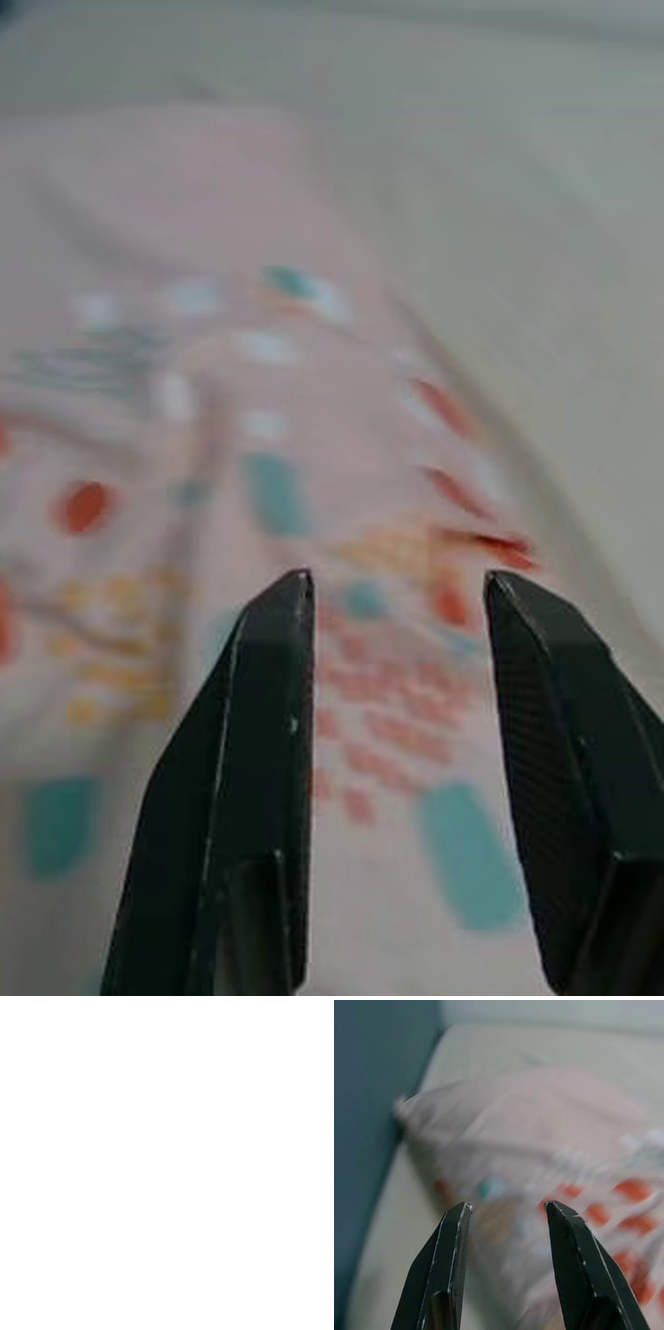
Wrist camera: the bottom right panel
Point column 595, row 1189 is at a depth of 31cm.
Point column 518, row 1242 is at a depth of 30cm.
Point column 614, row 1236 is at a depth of 28cm.
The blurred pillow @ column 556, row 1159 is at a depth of 33cm.
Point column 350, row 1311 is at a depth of 37cm.
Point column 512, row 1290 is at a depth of 29cm.
